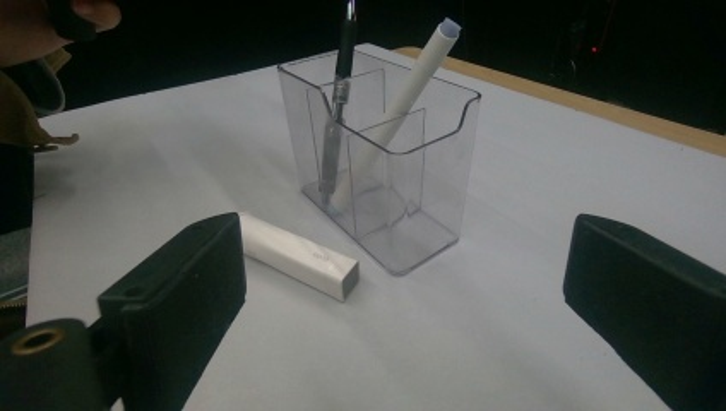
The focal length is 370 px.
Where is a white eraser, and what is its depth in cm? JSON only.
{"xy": [298, 257], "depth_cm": 21.7}
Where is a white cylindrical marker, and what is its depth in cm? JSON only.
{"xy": [442, 40], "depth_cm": 19.9}
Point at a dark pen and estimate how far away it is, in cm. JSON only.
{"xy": [343, 64], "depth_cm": 26.6}
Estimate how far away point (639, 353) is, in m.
0.074
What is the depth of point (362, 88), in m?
0.246
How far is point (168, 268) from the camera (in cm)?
6.7
